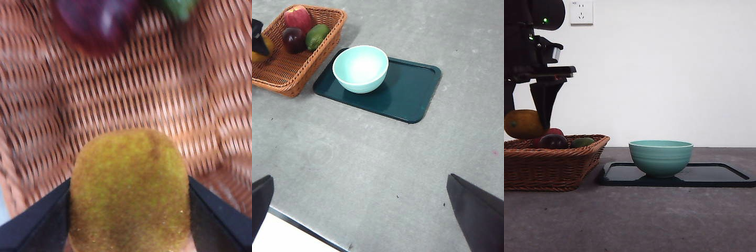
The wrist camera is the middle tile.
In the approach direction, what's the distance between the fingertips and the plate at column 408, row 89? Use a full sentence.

Ignoring sideways offset, the plate at column 408, row 89 is ahead of the fingertips along the approach axis by 0.408 metres.

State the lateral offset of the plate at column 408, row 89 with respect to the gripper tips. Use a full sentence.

The lateral move that lines the hand up with the plate at column 408, row 89 is 0.105 metres to the right.

